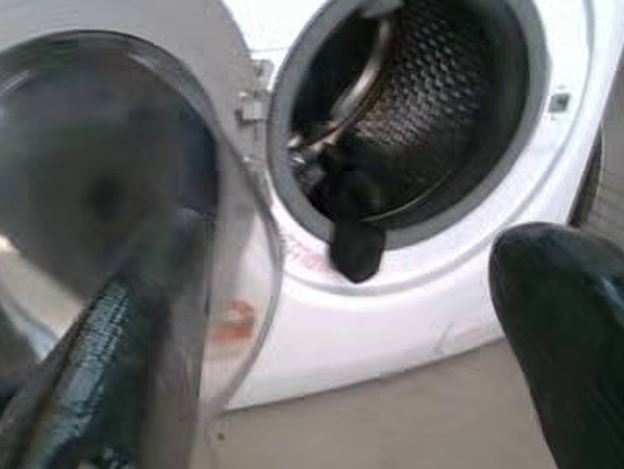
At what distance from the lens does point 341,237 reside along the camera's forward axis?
765 mm

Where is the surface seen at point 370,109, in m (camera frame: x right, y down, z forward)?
(0.075, -0.161, 0.814)

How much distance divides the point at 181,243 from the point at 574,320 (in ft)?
0.165

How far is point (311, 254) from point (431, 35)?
11.79 inches

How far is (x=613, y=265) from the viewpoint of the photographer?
0.077 m

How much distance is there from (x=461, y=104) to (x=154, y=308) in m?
0.779

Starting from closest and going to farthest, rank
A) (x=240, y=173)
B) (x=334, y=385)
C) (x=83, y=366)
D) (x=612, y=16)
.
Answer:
(x=83, y=366)
(x=240, y=173)
(x=612, y=16)
(x=334, y=385)

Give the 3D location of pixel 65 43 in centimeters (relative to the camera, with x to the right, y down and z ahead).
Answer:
(-16.4, -12.7, 40.8)

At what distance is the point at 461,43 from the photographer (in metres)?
0.752

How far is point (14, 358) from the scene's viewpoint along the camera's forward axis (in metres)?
0.394

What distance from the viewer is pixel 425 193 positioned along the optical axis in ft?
2.752

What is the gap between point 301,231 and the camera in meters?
0.745

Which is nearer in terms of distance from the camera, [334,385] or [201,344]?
[201,344]

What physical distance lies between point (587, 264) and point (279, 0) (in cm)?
54.3

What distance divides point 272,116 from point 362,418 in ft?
1.584

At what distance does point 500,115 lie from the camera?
0.791 meters

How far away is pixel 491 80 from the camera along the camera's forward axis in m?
0.777

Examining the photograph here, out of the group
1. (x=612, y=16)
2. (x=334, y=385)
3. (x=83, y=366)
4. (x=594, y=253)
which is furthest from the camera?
(x=334, y=385)

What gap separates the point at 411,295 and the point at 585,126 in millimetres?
308

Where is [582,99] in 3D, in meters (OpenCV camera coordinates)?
(0.331, -0.166, 0.788)

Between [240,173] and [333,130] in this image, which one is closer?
[240,173]

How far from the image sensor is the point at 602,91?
2.610 feet

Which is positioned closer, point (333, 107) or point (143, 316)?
point (143, 316)
